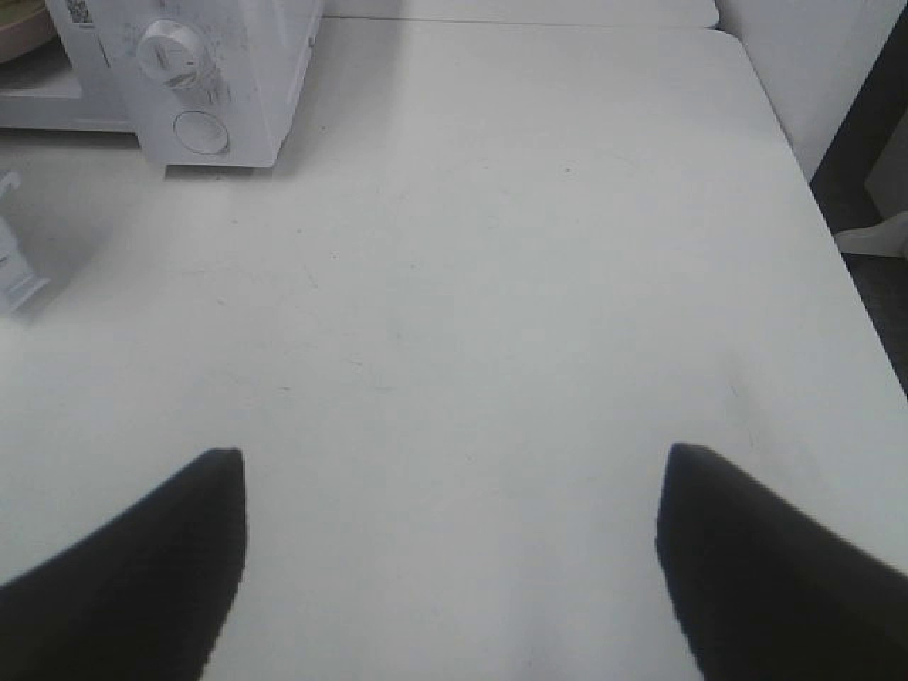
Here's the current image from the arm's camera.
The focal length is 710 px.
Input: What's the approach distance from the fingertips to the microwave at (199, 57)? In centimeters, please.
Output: 36.4 cm
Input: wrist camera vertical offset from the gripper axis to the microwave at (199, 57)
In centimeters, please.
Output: 6.2 cm up
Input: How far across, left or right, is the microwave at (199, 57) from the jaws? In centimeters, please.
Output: 14.7 cm to the left
